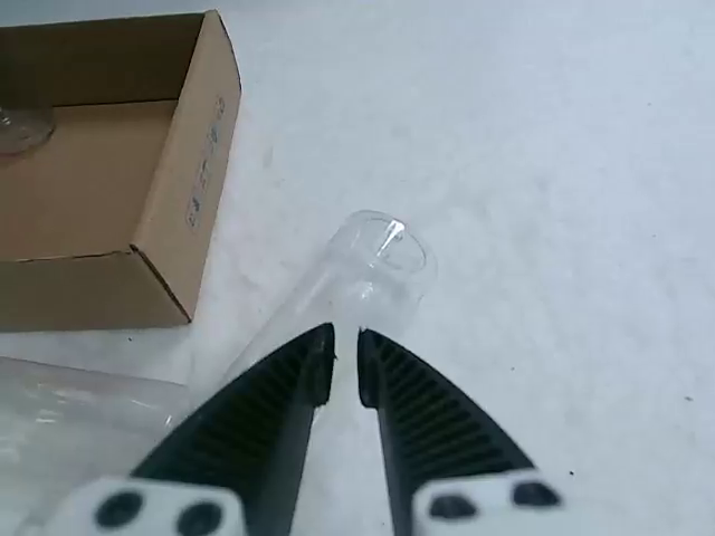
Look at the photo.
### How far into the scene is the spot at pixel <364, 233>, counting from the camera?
Looks like 244 millimetres.

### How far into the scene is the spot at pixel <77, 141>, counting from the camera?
Looks like 290 millimetres.

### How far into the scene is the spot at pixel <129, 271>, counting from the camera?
Looks like 185 millimetres.

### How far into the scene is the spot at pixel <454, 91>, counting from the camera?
Looks like 306 millimetres.

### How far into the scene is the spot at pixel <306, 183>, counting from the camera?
Looks like 266 millimetres.

